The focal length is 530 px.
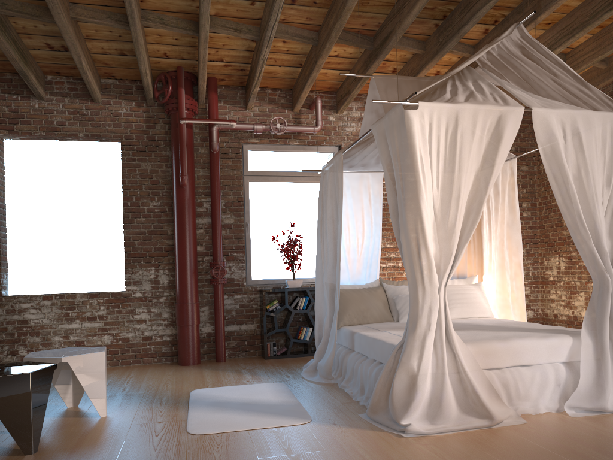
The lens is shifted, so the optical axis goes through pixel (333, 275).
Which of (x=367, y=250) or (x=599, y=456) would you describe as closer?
(x=599, y=456)

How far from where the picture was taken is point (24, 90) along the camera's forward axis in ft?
19.6

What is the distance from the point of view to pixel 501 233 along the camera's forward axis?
18.0ft

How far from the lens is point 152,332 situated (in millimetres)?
6300

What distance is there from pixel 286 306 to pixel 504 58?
3653 millimetres

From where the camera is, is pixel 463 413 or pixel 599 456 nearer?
pixel 599 456

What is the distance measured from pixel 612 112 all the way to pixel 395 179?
1642 millimetres

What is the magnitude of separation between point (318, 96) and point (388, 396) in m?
4.28

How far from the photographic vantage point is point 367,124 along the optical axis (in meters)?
4.69

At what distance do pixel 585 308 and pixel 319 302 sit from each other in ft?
11.9

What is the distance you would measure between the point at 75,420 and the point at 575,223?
12.7 feet

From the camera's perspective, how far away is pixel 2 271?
19.5 feet

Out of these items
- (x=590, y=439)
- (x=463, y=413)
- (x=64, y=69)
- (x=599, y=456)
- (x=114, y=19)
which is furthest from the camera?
(x=64, y=69)

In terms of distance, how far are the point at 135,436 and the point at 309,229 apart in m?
3.96

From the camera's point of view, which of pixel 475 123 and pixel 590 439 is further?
pixel 475 123

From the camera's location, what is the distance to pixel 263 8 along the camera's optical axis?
15.9ft

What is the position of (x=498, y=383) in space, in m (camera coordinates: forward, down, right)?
(3.64, 0.74, 1.14)

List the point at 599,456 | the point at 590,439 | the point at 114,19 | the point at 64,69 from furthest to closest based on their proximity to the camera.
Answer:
the point at 64,69, the point at 114,19, the point at 590,439, the point at 599,456

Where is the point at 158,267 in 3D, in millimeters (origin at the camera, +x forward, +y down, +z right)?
(6319, -99, -2088)

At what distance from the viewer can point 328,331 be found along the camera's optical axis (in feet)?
17.1

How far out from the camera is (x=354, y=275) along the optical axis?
560cm

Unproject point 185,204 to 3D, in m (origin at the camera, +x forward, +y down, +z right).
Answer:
(6.11, -0.82, -1.70)

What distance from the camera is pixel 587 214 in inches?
148
